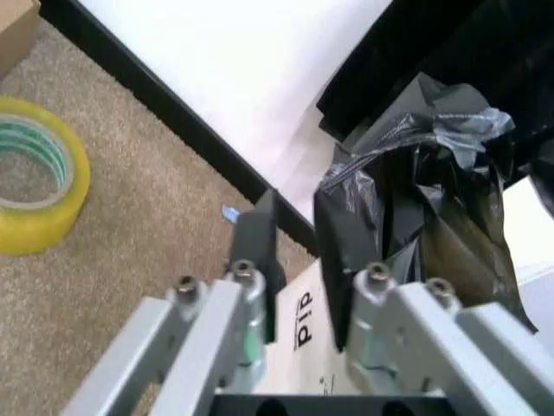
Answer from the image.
Query: how far away is pixel (55, 99) from the camera in this shot
Report lengths in millimeters.
Result: 377
Query: distance from camera to pixel (450, 63)? Report lengths in millimeters.
Result: 349
Query: How far off is pixel (119, 91) from whoever took this picture? Report lengths in millimeters.
Result: 455
